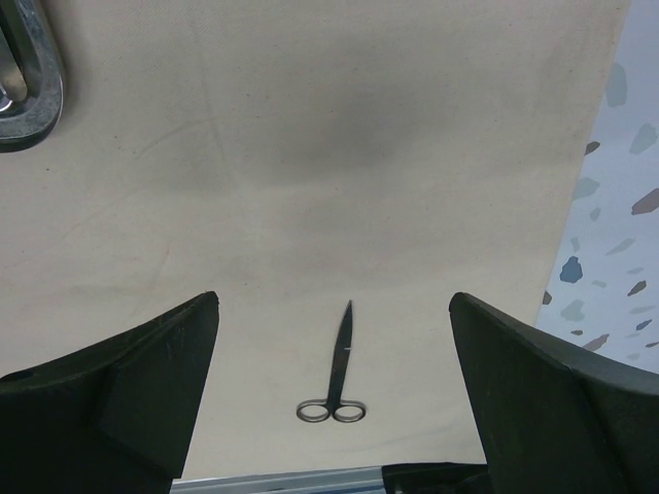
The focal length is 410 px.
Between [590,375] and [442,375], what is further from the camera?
[442,375]

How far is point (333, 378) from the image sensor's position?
279 millimetres

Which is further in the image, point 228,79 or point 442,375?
point 442,375

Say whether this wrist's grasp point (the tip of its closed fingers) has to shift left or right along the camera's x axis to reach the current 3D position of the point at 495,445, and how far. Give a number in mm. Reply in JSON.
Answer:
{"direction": "right", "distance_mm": 44}

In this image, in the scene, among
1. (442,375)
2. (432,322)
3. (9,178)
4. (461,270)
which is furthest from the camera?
(442,375)

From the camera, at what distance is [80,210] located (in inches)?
7.18

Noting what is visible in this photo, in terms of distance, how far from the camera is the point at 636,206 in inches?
7.83

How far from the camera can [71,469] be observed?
69 mm

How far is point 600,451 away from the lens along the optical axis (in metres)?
0.065

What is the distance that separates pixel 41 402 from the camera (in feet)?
0.199

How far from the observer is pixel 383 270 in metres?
0.215

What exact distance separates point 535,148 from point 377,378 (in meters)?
0.180

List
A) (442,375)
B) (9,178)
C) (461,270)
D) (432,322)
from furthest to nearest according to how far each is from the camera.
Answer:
(442,375) → (432,322) → (461,270) → (9,178)

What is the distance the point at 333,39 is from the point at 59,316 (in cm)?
20.9

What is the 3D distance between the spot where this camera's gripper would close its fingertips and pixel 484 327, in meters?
0.055

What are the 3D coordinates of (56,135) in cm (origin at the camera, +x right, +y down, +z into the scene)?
(-11.2, -4.7, 15.9)

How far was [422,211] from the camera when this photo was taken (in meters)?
0.192

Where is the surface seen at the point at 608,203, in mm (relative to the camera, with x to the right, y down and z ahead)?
(133, -25, 197)

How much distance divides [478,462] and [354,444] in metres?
0.125

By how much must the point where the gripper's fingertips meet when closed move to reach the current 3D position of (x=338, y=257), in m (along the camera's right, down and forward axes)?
(0.002, -0.016, 0.059)

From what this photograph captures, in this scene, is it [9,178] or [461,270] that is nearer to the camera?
[9,178]

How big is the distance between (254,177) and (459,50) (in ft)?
0.311

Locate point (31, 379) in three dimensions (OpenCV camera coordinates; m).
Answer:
(-0.054, 0.022, 0.070)

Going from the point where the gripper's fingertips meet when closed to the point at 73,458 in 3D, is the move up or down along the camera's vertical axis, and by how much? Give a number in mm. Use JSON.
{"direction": "down", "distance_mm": 17}

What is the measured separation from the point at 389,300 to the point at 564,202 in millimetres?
102

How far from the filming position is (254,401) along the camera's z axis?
0.965 feet

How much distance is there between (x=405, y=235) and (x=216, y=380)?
16.7 cm
